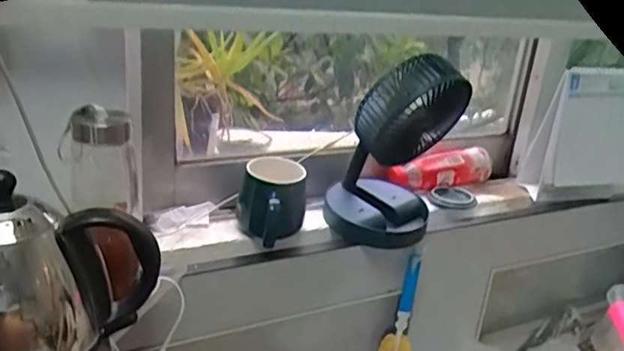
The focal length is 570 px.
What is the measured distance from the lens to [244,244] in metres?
0.787

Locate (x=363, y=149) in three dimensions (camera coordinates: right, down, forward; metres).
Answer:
(0.080, -0.040, 0.891)

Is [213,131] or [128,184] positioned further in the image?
[213,131]

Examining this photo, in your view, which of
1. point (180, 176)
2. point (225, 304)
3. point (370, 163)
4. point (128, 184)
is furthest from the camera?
point (370, 163)

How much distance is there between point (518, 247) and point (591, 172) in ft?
0.657

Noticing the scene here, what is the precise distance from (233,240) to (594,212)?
820 millimetres

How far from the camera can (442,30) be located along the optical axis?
1.411 meters

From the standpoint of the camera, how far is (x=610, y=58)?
1.044 metres

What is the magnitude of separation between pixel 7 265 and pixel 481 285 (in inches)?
31.29

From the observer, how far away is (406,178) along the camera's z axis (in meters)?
1.041

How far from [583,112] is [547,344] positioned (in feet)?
1.473

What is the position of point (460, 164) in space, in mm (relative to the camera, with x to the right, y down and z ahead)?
(276, -20, 1062)

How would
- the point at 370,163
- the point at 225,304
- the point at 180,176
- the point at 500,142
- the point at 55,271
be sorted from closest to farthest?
the point at 55,271 → the point at 225,304 → the point at 180,176 → the point at 370,163 → the point at 500,142

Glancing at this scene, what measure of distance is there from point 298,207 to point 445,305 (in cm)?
39.2

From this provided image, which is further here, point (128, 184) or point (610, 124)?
point (610, 124)

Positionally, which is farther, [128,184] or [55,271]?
[128,184]

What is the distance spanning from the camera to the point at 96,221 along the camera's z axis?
1.594 ft

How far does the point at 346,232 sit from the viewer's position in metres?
0.883

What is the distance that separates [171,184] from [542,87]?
738 mm

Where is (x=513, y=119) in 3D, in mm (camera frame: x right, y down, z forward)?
(424, -118, 1209)

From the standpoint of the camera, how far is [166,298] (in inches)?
27.44

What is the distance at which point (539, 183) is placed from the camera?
109.2cm

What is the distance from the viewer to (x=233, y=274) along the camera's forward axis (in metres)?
0.758
